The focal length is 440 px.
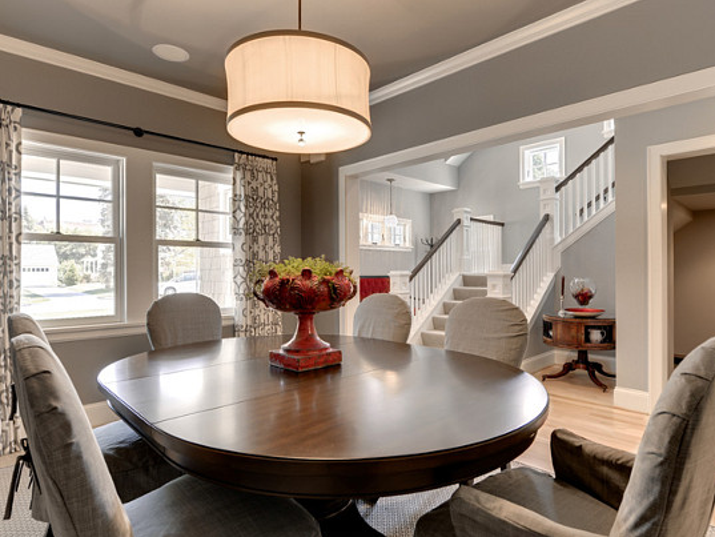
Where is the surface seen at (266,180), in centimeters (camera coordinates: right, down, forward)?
(-86, -84, 421)

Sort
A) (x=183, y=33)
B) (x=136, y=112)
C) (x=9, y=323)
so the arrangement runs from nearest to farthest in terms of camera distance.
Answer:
(x=9, y=323) < (x=183, y=33) < (x=136, y=112)

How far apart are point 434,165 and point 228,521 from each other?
7.94m

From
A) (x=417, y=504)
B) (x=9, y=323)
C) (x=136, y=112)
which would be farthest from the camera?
(x=136, y=112)

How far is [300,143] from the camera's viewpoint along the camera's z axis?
2.19m

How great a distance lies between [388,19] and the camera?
8.96 feet

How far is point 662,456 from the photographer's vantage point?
2.76 ft

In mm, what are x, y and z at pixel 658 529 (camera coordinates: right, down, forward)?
(579, 503, 852)

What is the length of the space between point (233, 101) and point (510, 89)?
1992mm

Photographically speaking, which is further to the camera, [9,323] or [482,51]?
[482,51]

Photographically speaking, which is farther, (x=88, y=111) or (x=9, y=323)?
(x=88, y=111)

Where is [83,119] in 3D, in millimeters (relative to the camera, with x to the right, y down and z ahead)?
(-2014, -1094, 3237)

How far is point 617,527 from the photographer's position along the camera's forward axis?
928 mm

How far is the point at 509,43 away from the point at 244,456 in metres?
3.02

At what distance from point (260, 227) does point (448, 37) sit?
2.22 metres

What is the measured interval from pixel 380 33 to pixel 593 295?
350cm

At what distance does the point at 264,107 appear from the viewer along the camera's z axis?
169 cm

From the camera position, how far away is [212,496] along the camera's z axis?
1.24 metres

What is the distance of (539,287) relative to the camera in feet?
18.1

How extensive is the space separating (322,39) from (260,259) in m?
2.64

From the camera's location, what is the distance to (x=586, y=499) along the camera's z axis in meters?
1.32

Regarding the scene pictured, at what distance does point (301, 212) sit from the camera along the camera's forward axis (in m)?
4.66

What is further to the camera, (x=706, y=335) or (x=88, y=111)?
(x=706, y=335)
